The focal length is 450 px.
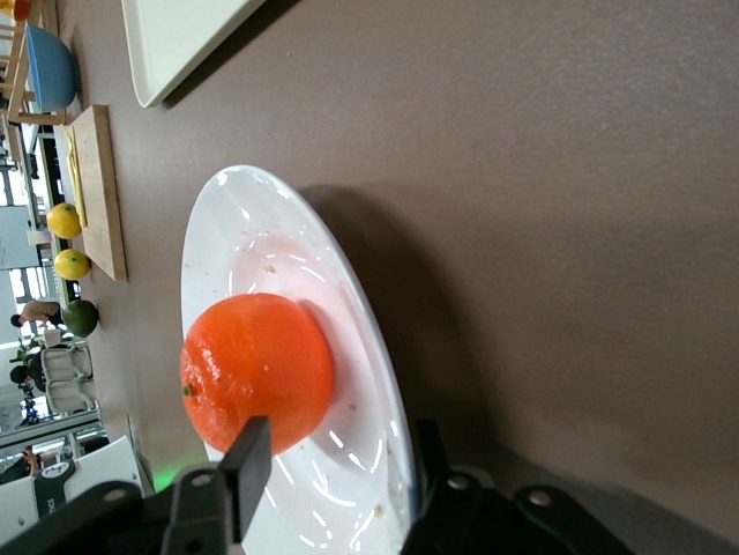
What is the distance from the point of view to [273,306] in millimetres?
194

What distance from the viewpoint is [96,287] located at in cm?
95.3

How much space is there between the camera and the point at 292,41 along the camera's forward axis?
0.21 meters

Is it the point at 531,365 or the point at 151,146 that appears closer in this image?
the point at 531,365

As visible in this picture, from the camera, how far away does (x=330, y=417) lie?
21.5 centimetres

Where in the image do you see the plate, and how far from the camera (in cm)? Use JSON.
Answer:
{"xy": [370, 347], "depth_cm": 13.0}

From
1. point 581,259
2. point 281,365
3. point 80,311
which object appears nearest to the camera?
point 581,259

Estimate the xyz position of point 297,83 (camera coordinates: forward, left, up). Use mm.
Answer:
(213, 36, 94)

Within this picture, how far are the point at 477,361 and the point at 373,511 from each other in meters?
0.09

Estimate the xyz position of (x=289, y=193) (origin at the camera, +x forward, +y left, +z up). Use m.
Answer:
(0.163, 0.030, 0.031)

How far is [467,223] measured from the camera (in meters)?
0.14

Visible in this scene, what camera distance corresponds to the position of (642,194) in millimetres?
103

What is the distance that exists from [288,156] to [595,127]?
157 millimetres

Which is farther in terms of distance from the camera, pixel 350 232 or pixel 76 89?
pixel 76 89

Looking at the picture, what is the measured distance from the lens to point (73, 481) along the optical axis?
709mm

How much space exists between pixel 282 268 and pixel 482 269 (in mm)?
114

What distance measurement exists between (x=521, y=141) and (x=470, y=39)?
37 mm

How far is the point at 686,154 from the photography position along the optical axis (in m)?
0.10
